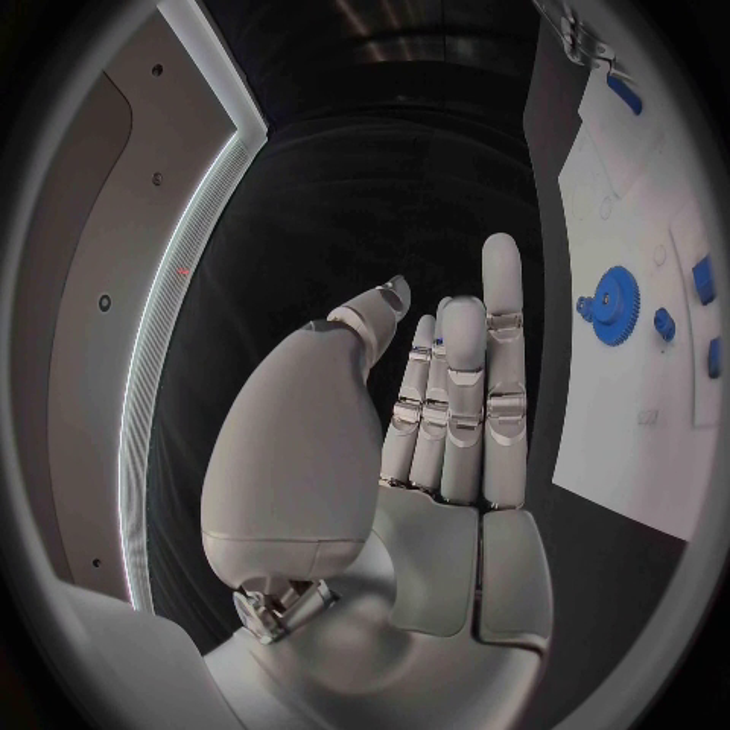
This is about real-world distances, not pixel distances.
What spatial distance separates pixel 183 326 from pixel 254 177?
0.822m

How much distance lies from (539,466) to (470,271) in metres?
0.453

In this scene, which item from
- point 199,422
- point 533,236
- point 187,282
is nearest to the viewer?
point 533,236

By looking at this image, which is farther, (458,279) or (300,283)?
(300,283)

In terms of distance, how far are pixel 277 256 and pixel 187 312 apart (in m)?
0.649

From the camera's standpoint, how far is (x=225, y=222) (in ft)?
3.035

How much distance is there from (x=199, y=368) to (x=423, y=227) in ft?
3.309

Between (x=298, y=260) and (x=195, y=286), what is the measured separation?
29.12 inches

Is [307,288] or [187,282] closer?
[307,288]

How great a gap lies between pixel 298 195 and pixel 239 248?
34.8 cm

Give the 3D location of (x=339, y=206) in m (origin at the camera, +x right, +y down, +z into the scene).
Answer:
(-0.108, -0.489, 0.696)

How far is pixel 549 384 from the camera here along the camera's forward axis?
0.799 ft

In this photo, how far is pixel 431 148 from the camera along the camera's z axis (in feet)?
2.147

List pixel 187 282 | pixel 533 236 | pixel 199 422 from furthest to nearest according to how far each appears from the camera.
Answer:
pixel 187 282 → pixel 199 422 → pixel 533 236

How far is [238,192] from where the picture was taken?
3.193ft

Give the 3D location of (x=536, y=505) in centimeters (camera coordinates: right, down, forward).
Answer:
(22.2, 14.7, 19.7)

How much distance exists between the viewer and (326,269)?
0.652 m

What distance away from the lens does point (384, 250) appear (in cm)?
61.0

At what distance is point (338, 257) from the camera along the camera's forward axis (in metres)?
0.648

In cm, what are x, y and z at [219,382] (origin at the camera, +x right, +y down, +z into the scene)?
(-58.9, 5.0, 69.9)

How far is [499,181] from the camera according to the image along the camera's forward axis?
1.824ft

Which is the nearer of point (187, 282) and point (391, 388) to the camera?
point (391, 388)

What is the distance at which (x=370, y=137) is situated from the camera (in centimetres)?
75.1
